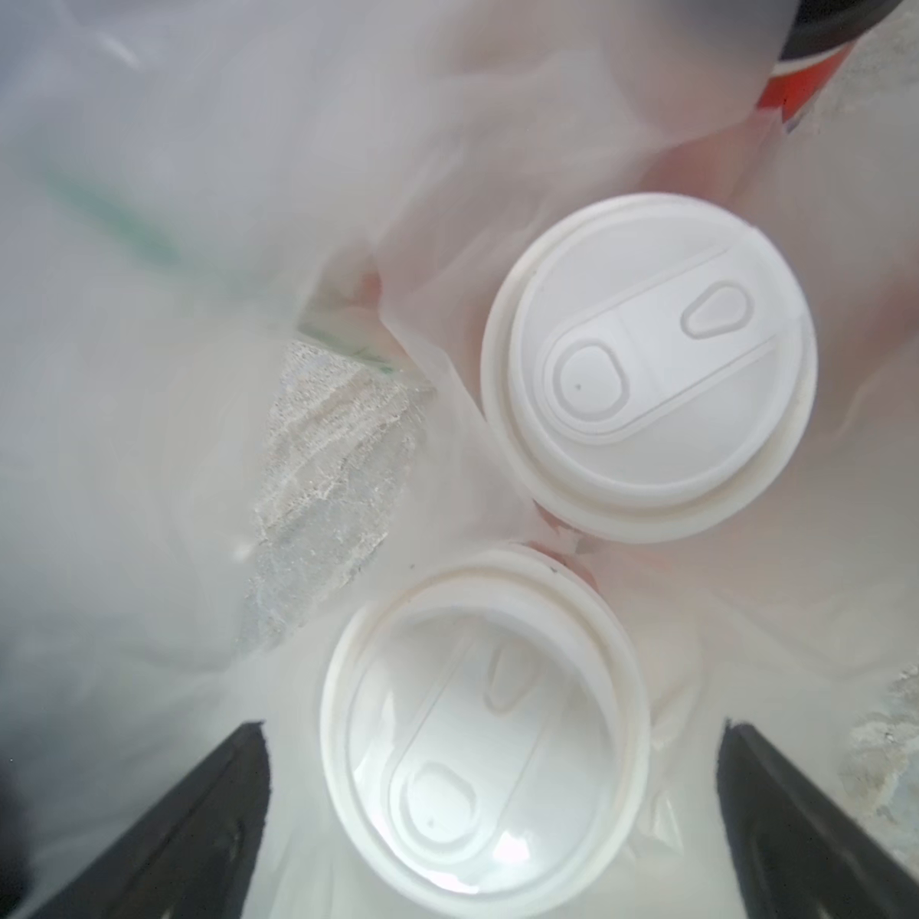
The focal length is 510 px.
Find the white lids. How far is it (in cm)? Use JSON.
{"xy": [649, 374], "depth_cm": 13.7}
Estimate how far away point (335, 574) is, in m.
0.323
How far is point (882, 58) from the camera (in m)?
0.312
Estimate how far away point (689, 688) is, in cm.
29.0
